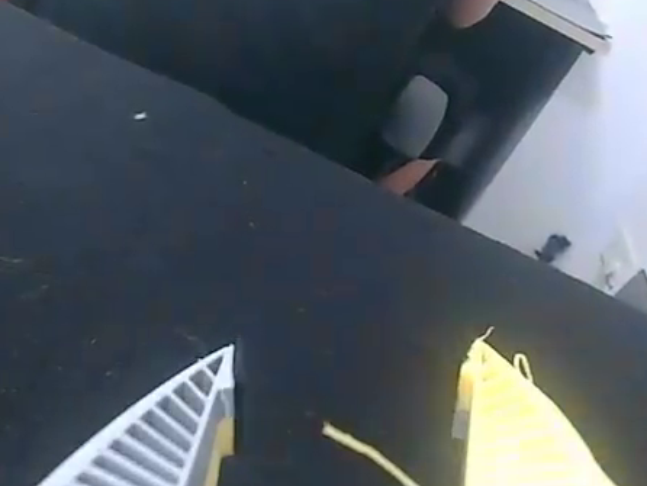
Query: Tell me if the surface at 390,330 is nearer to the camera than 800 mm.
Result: Yes.
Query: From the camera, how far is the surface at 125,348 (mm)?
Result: 266
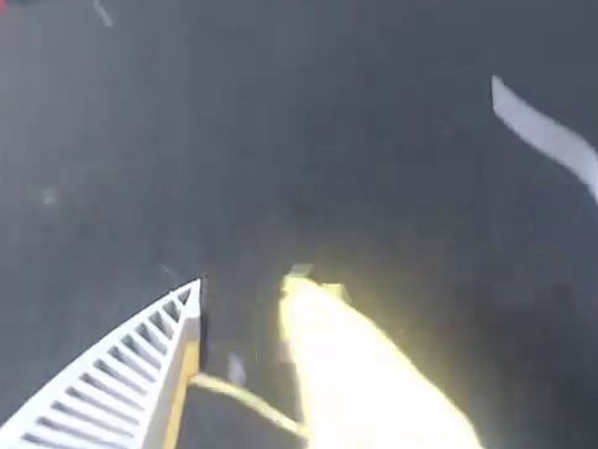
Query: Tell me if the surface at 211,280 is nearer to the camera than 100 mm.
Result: No.
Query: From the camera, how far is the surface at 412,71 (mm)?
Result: 333
